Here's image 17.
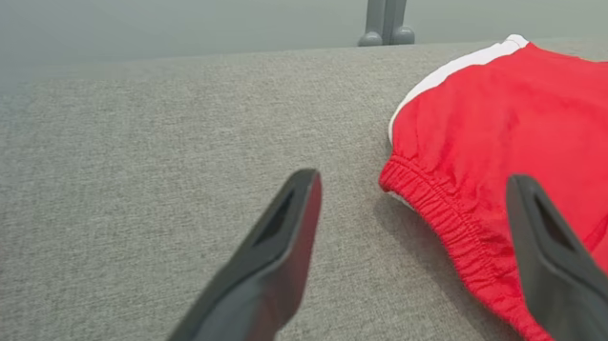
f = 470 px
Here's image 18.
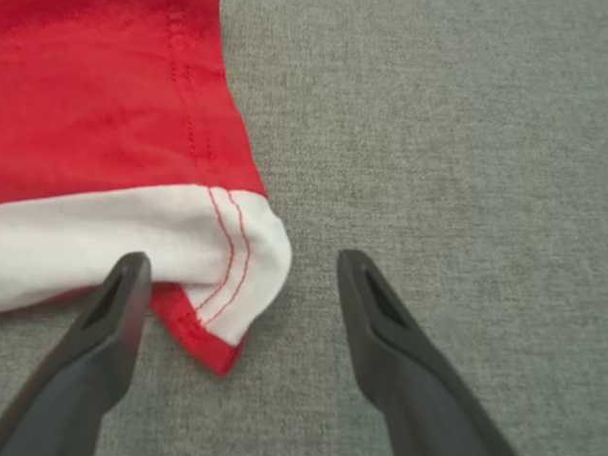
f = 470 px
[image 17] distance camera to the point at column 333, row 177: 25.0 cm
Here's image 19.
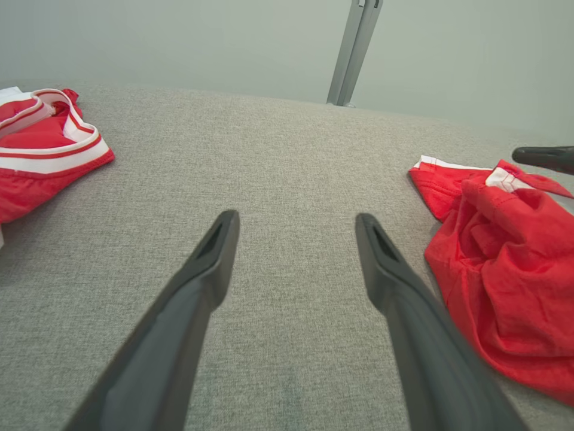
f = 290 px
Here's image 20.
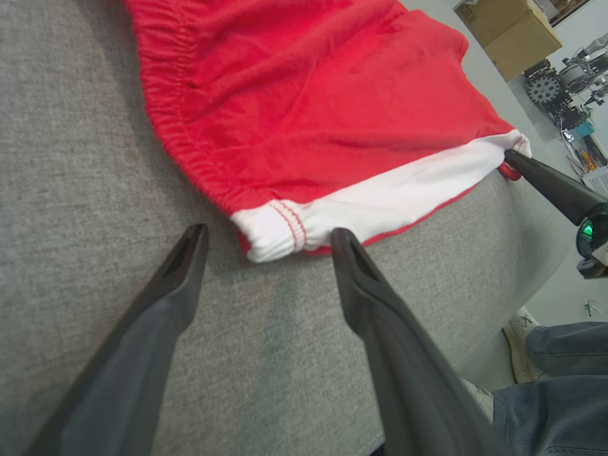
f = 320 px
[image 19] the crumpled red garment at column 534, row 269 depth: 16.3 cm
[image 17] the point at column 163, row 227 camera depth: 22.5 cm
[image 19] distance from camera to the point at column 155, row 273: 18.0 cm
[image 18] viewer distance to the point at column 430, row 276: 13.3 cm
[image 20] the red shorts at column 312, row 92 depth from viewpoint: 14.7 cm
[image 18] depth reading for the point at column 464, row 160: 15.7 cm
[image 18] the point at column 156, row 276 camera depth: 10.9 cm
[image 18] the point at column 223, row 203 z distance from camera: 11.0 cm
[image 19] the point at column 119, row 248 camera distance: 18.7 cm
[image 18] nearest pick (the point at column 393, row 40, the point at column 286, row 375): the point at column 286, row 375
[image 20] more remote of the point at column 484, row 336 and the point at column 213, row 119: the point at column 484, row 336
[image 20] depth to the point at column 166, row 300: 7.1 cm
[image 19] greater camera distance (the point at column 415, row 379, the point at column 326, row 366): the point at column 326, row 366
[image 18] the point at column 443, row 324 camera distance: 12.7 cm
